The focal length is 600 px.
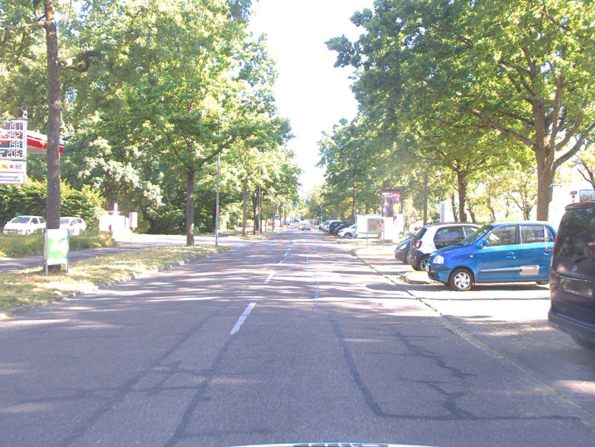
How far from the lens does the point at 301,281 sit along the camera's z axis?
15596 millimetres

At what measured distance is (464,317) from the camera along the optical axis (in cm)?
996

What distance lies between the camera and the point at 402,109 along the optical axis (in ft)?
93.9

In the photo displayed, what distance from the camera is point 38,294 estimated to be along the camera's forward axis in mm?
12627

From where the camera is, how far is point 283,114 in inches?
1395

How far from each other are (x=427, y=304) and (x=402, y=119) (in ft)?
57.1

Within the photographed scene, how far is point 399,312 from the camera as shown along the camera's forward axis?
34.2ft

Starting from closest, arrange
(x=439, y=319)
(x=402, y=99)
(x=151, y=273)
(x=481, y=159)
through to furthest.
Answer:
(x=439, y=319), (x=151, y=273), (x=402, y=99), (x=481, y=159)

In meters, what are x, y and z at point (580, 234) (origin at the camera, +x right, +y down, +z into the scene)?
(3.30, 0.12, 6.92)

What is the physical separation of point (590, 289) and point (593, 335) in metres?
0.50

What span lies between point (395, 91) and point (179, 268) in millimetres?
12701

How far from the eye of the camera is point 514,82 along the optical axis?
82.5 feet

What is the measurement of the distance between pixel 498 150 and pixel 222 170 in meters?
30.0

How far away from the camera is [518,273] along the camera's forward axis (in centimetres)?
1400

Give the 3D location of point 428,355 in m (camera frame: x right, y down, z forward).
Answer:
(1.55, 1.49, 7.09)

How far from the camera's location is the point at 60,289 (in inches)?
531

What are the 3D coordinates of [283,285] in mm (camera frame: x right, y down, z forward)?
(-328, 1443, 14605)

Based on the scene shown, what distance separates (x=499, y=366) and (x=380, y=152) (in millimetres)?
27533

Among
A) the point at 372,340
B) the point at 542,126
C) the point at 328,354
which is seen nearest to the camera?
the point at 328,354

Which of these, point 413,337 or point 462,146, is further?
point 462,146

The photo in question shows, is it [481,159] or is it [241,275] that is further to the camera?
[481,159]

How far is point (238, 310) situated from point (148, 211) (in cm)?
5047

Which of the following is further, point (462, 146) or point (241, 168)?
point (241, 168)
